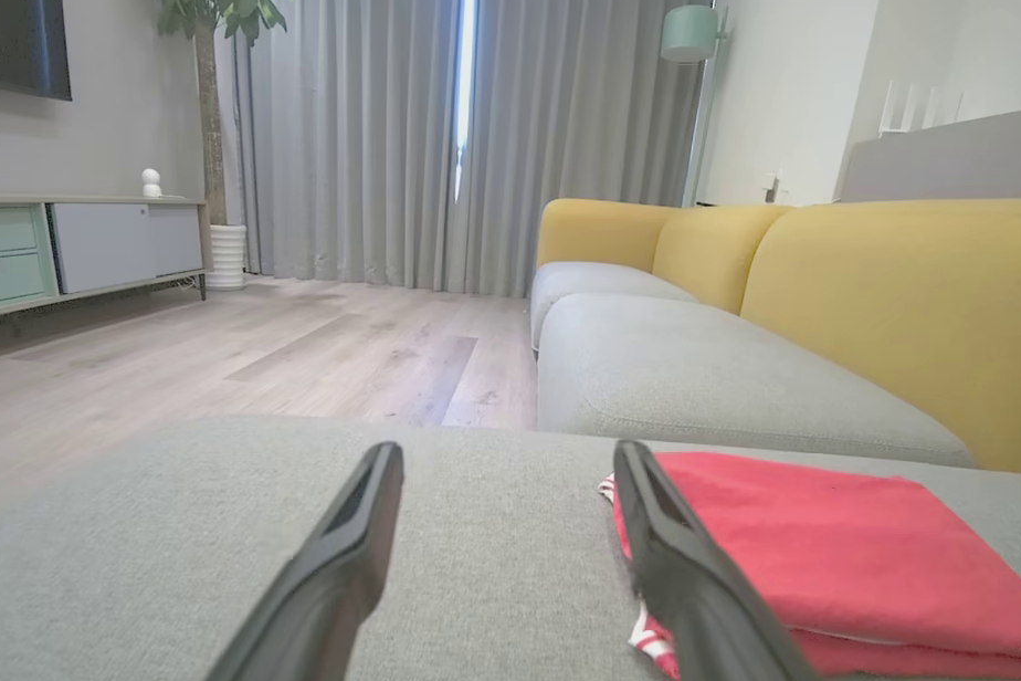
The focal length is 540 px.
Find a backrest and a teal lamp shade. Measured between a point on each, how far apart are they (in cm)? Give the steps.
Backrest: pixel (1018, 310), depth ~ 71.1 cm
Teal lamp shade: pixel (679, 30), depth ~ 279.5 cm
Offset across the image ~ 190.5 cm
Depth offset = 279.5 - 71.1 = 208.4 cm
Total distance = sqrt(offset across the image**2 + depth offset**2) = sqrt(190.5**2 + 208.4**2) = 282.3 cm
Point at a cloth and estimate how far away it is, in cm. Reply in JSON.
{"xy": [900, 603], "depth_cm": 24.5}
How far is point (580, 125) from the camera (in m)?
3.42
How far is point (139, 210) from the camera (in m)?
2.24
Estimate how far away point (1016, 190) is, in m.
1.07
